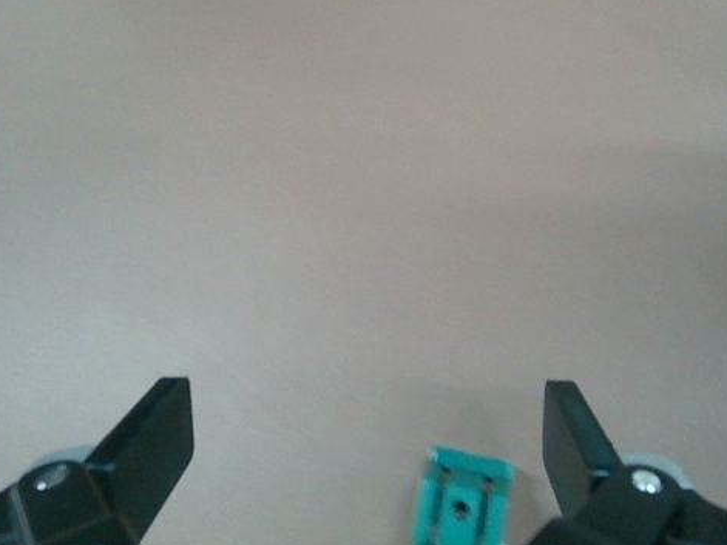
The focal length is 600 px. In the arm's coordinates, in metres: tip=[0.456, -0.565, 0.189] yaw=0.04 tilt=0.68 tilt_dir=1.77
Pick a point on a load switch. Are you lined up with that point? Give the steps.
Load switch: at (462, 505)
Going straight down, the gripper lands at: (426, 482)
Gap right in the image: about 0.017 m
Gap up in the image: about -0.011 m
Image right, in the arm's axes = (cos(yaw), sin(yaw)) = (cos(0.04), sin(0.04)) = (0.999, 0.040)
Image up, in the arm's axes = (-sin(yaw), cos(yaw)) = (-0.040, 0.999)
Move = gap right * image right + gap up * image up = 0.017 * (0.999, 0.040) + (-0.011) * (-0.040, 0.999) = (0.017, -0.010) m
Goal = tip + move = (0.456, -0.565) + (0.017, -0.010) = (0.473, -0.575) m
Length of the move = sqrt(0.017^2 + (-0.010)^2) = 0.01972 m
Lined up (within 0.02 m)? 0.01972 < 0.02, so yes
